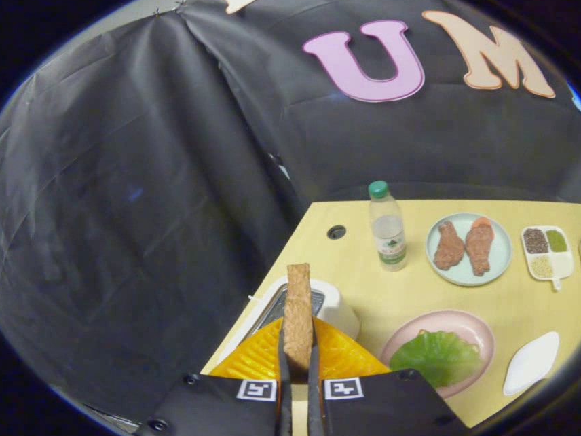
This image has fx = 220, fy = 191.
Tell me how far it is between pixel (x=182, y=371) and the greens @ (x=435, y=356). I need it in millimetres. 818 millimetres
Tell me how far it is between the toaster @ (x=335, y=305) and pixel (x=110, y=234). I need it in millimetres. 556 millimetres
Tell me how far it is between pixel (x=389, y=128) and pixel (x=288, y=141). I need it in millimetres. 332 millimetres
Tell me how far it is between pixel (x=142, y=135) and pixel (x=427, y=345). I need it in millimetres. 808 millimetres
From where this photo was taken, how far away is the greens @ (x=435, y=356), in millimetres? 224 millimetres
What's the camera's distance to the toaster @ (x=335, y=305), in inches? 10.4 inches
